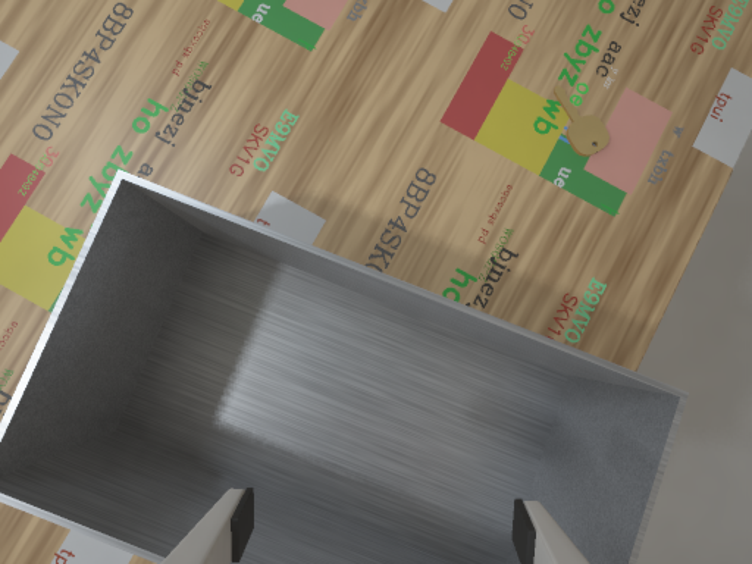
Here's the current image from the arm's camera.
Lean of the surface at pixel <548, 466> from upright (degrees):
0
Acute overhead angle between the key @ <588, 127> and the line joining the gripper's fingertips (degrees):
58
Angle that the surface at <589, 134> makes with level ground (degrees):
1
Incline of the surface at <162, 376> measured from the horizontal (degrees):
0
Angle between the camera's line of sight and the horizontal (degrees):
84
